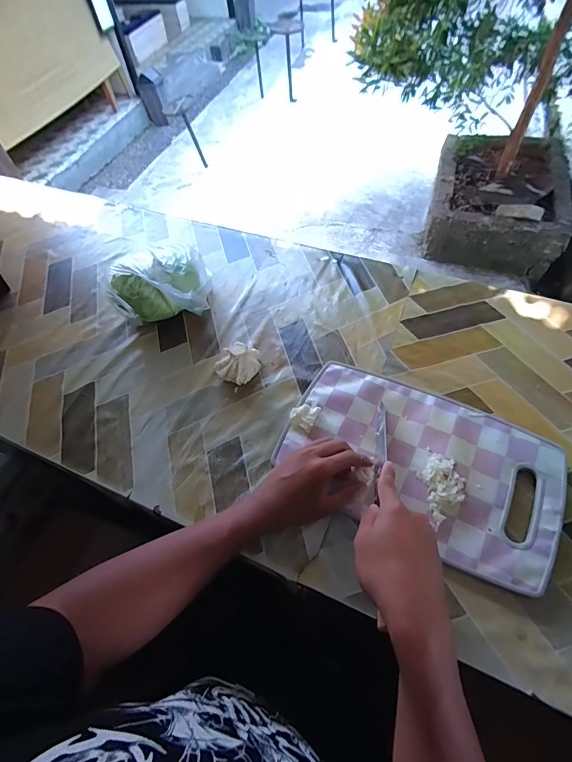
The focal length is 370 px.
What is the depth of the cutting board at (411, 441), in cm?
50.5
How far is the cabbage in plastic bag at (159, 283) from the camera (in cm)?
65.9
